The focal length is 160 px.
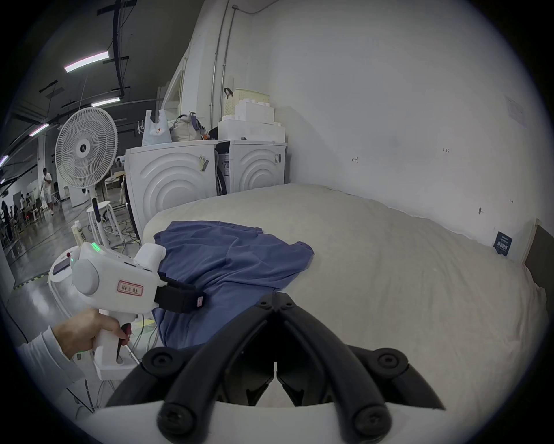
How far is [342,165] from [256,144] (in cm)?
67.3

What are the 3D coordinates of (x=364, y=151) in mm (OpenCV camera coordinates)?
(623, -500, 992)

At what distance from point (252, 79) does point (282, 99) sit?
2.279 ft

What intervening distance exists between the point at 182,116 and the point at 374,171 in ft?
4.472

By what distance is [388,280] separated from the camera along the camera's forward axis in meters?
0.313

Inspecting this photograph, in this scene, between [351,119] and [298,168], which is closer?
[351,119]

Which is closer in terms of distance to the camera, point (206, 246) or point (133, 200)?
point (206, 246)

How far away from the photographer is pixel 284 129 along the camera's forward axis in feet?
4.416

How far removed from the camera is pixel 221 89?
1473 millimetres

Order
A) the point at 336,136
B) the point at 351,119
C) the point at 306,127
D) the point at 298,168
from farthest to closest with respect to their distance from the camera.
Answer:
1. the point at 298,168
2. the point at 306,127
3. the point at 336,136
4. the point at 351,119

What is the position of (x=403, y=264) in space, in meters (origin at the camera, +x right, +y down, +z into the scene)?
(0.352, 0.117, 0.361)

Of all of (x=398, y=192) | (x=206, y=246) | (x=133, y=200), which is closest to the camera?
(x=206, y=246)

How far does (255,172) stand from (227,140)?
1.063 feet

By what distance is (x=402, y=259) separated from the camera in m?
0.382

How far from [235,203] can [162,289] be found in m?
0.631

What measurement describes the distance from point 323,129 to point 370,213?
2.757ft

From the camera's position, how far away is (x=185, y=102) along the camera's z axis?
1655 mm

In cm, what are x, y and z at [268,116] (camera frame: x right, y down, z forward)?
(-7.5, -87.3, 117.7)

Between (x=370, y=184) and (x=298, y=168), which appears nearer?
(x=370, y=184)

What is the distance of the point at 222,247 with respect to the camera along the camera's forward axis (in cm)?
41.0

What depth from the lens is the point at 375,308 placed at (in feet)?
0.822

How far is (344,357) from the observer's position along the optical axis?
0.045 metres

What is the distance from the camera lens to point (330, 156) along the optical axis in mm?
1202
